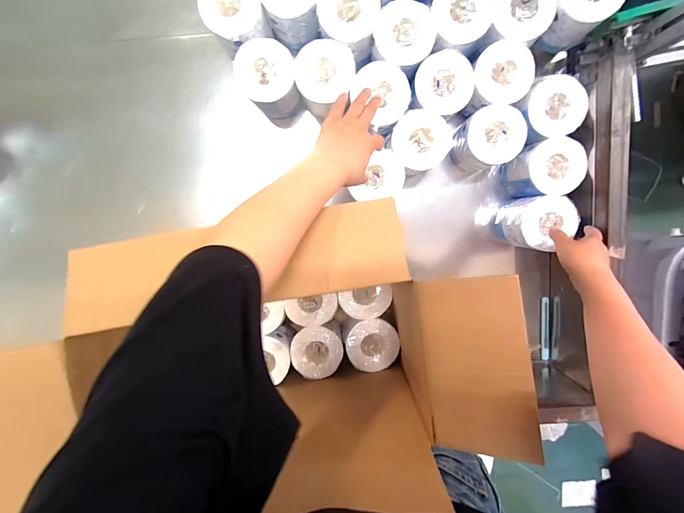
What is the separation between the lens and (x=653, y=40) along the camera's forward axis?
0.496m

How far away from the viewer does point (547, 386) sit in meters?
0.691

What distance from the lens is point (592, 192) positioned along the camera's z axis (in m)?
0.534

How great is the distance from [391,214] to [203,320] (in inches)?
8.83

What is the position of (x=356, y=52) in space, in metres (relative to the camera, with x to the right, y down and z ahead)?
(0.025, -0.350, 0.538)

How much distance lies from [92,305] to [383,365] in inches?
17.34

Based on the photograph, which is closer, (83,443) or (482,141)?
(83,443)

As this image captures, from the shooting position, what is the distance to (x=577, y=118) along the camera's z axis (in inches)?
20.81

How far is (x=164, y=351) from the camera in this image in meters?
0.197

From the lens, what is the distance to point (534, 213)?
54.6 cm

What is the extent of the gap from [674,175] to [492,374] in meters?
1.918

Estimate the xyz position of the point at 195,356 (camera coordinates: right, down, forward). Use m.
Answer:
(-0.100, 0.068, 0.216)

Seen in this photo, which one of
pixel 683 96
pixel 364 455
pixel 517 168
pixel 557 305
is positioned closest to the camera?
pixel 364 455

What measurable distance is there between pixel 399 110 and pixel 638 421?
50.2 centimetres

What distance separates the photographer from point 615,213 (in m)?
0.507

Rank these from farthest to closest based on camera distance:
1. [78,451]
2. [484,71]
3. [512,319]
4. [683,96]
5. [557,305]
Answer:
[683,96], [557,305], [484,71], [512,319], [78,451]

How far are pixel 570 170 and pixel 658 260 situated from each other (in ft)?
1.532

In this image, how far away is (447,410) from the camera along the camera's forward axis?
13.99 inches

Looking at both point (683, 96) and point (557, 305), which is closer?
point (557, 305)

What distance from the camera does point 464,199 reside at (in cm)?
67.8

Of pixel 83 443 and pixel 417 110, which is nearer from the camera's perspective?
pixel 83 443

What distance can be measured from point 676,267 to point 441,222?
58.1cm

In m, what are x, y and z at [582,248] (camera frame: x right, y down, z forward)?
(0.341, -0.011, 0.443)
